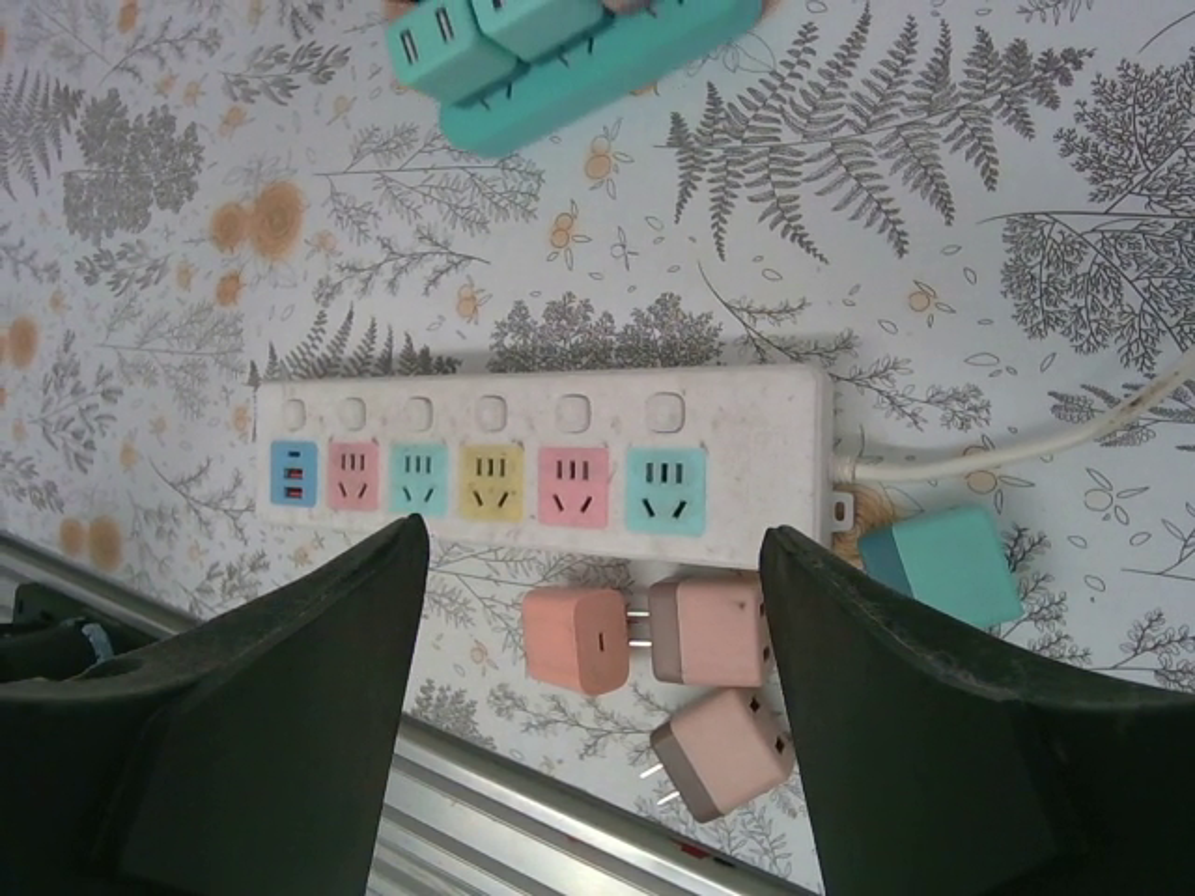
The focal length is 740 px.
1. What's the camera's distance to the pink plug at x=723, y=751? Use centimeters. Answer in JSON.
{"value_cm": 28.7}
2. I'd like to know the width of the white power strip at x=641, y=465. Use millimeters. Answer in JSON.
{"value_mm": 74}
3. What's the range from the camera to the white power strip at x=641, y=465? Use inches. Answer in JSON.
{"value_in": 11.7}
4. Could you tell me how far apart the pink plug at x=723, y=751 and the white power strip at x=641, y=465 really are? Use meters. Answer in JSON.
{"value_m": 0.117}
